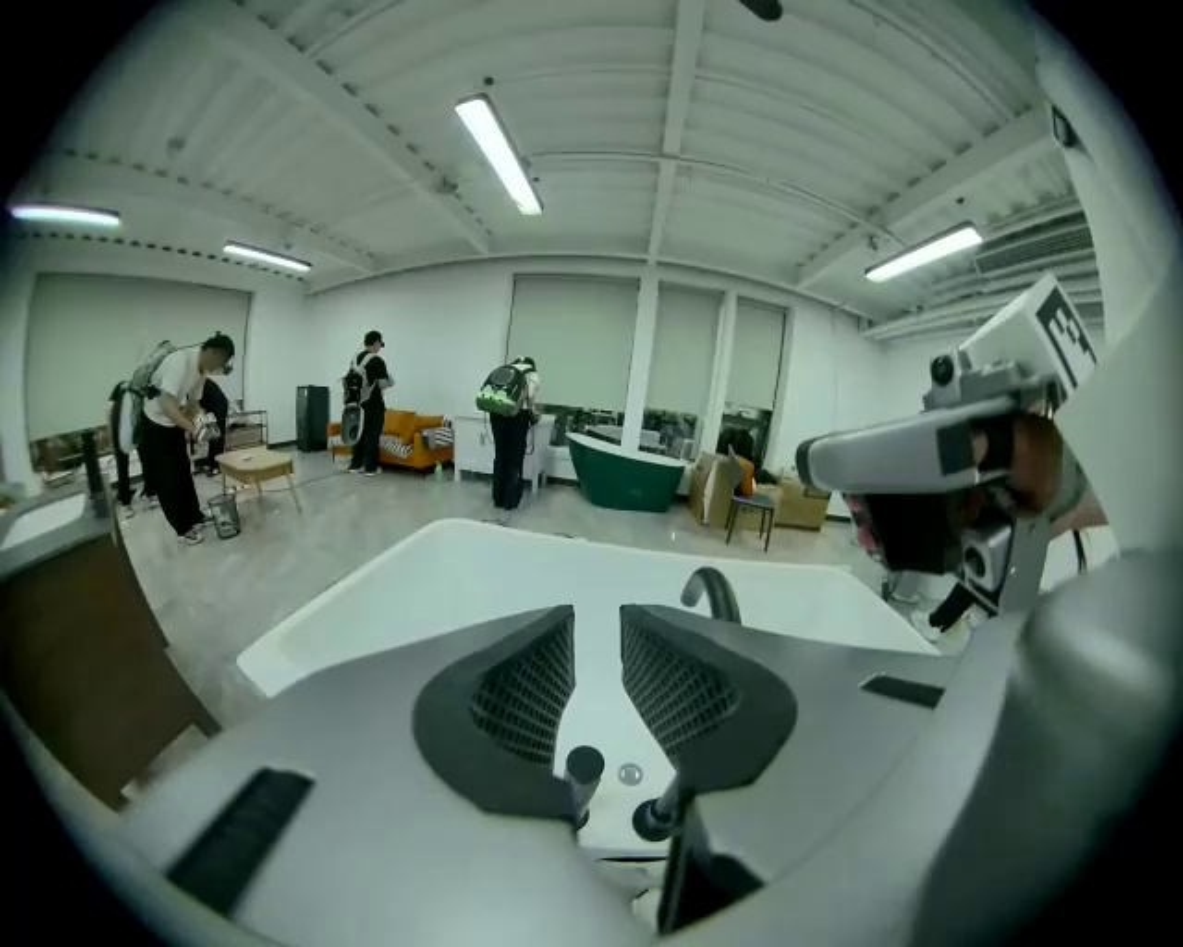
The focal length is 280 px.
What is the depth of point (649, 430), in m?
3.26
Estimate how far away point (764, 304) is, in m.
2.74
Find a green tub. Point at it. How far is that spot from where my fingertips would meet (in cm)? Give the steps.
Where the fingertips would meet: pixel (614, 600), depth ≈ 11.0 cm
Green tub: pixel (618, 478), depth ≈ 252.3 cm
Forward = object depth - fingertip depth = 252.3 - 11.0 = 241.3 cm
Right of the fingertips ≈ 20.5 cm
Down from the fingertips ≈ -0.1 cm
Total distance = √(forward² + right² + down²) = √(241.3² + 20.5² + (-0.1)²) = 242.2 cm
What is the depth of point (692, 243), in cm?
233.5
